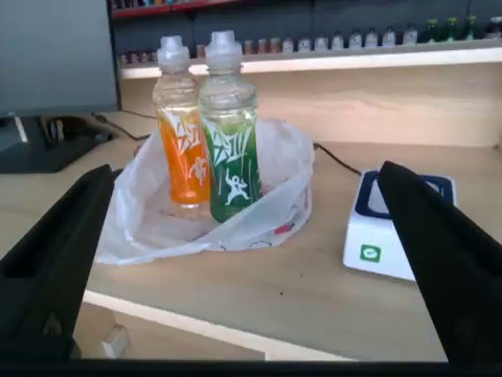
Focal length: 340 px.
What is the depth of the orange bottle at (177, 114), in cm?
44.4
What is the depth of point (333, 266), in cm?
37.5
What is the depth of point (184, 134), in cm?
44.5
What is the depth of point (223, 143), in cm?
37.7
